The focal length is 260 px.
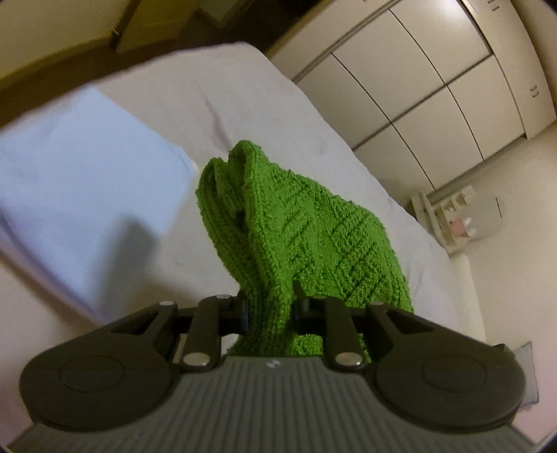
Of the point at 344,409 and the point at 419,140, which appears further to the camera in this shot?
the point at 419,140

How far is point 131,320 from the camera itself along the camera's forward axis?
75 mm

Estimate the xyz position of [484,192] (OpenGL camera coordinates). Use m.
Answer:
(2.025, 0.266, -1.858)

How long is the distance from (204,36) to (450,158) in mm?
2771

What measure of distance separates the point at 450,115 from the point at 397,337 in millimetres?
2507

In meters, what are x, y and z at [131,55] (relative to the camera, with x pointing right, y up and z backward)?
(-1.025, 1.180, -1.357)

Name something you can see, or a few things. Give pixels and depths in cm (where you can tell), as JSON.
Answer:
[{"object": "green knit garment", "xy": [306, 240]}, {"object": "bed", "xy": [243, 87], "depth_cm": 62.2}]

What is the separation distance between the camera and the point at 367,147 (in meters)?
2.25

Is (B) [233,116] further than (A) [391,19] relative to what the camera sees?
No

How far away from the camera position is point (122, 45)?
48.99 inches

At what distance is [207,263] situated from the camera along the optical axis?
33.2cm

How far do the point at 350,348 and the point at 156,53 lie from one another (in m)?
2.21

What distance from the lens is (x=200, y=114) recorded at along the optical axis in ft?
1.50

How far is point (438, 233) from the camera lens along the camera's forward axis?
6.237ft

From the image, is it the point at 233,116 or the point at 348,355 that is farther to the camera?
the point at 233,116

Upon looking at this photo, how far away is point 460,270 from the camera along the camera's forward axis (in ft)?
4.83

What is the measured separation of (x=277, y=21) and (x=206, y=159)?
339.2 centimetres

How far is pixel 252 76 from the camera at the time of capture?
693mm
